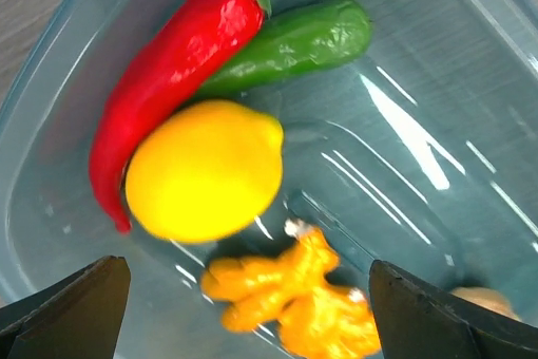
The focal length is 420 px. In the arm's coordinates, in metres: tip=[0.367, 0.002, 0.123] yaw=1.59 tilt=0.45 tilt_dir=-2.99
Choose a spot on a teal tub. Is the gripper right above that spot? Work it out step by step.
Teal tub: pixel (56, 108)
Where the gripper would land: (255, 209)
Offset right in the image ≈ -0.080 m
Offset up in the image ≈ 0.049 m
Image right, in the arm's axes = (cos(yaw), sin(yaw)) = (cos(1.59), sin(1.59)) = (-0.019, 1.000)
Image up, in the arm's axes = (-sin(yaw), cos(yaw)) = (-1.000, -0.019)
Move = offset right × image right + offset up × image up = -0.080 × (-0.019, 1.000) + 0.049 × (-1.000, -0.019) = (-0.047, -0.081) m
Goal = tip + move = (0.367, 0.002) + (-0.047, -0.081) = (0.320, -0.079) m
Distance to move = √((-0.047)² + (-0.081)²) = 0.094 m
Lined up (within 0.02 m)? 0.094 ≥ 0.02, so no
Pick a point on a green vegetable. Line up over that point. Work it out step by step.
Green vegetable: pixel (299, 42)
Where the gripper would land: (255, 209)
Offset right in the image ≈ 0.017 m
Offset up in the image ≈ 0.072 m
Image right, in the arm's axes = (cos(yaw), sin(yaw)) = (cos(1.59), sin(1.59)) = (-0.019, 1.000)
Image up, in the arm's axes = (-sin(yaw), cos(yaw)) = (-1.000, -0.019)
Move = offset right × image right + offset up × image up = 0.017 × (-0.019, 1.000) + 0.072 × (-1.000, -0.019) = (-0.072, 0.016) m
Goal = tip + move = (0.367, 0.002) + (-0.072, 0.016) = (0.295, 0.018) m
Distance to move = √((-0.072)² + 0.016²) = 0.074 m
Lined up to begin with (within 0.02 m)? 0.074 ≥ 0.02, so no
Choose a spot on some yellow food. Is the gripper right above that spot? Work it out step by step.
Yellow food: pixel (203, 169)
Where the gripper would land: (255, 209)
Offset right in the image ≈ -0.023 m
Offset up in the image ≈ 0.021 m
Image right, in the arm's axes = (cos(yaw), sin(yaw)) = (cos(1.59), sin(1.59)) = (-0.019, 1.000)
Image up, in the arm's axes = (-sin(yaw), cos(yaw)) = (-1.000, -0.019)
Move = offset right × image right + offset up × image up = -0.023 × (-0.019, 1.000) + 0.021 × (-1.000, -0.019) = (-0.021, -0.023) m
Goal = tip + move = (0.367, 0.002) + (-0.021, -0.023) = (0.346, -0.021) m
Distance to move = √((-0.021)² + (-0.023)²) = 0.031 m
Lined up (within 0.02 m)? 0.031 ≥ 0.02, so no
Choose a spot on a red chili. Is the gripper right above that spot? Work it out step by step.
Red chili: pixel (168, 71)
Where the gripper would land: (255, 209)
Offset right in the image ≈ -0.038 m
Offset up in the image ≈ 0.061 m
Image right, in the arm's axes = (cos(yaw), sin(yaw)) = (cos(1.59), sin(1.59)) = (-0.019, 1.000)
Image up, in the arm's axes = (-sin(yaw), cos(yaw)) = (-1.000, -0.019)
Move = offset right × image right + offset up × image up = -0.038 × (-0.019, 1.000) + 0.061 × (-1.000, -0.019) = (-0.060, -0.039) m
Goal = tip + move = (0.367, 0.002) + (-0.060, -0.039) = (0.307, -0.037) m
Distance to move = √((-0.060)² + (-0.039)²) = 0.072 m
Lined up (within 0.02 m)? 0.072 ≥ 0.02, so no
